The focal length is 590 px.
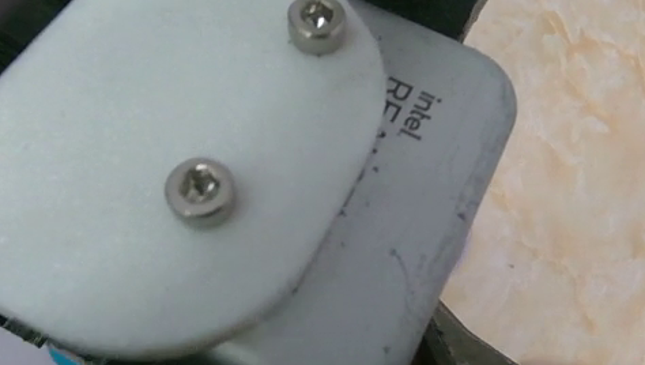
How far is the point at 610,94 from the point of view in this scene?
0.343 meters

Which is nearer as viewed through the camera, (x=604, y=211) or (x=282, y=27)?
(x=282, y=27)

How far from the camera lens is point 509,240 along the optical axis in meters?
0.336

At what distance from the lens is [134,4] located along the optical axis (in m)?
0.056

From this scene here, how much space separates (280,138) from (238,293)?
0.014m

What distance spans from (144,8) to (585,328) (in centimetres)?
36.2

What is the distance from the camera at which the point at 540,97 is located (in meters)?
0.334

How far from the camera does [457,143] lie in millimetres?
56

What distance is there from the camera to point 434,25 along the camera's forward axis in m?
0.064

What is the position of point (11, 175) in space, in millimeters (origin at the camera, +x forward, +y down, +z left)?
(50, -1, 25)

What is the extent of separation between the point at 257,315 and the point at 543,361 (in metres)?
0.345

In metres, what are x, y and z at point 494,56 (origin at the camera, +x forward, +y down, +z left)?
(0.326, -0.070, -0.096)

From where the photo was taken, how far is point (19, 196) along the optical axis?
0.049 metres

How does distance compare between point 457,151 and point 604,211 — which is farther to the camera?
point 604,211

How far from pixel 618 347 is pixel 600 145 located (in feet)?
0.427

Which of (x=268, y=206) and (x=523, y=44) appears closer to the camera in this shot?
(x=268, y=206)

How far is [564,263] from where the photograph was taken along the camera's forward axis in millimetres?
345

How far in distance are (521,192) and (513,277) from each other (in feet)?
0.164

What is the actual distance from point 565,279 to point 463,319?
70 mm

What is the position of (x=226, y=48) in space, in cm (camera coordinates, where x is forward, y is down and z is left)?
(5.4, -1.2, 0.9)

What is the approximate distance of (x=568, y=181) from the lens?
0.342 m
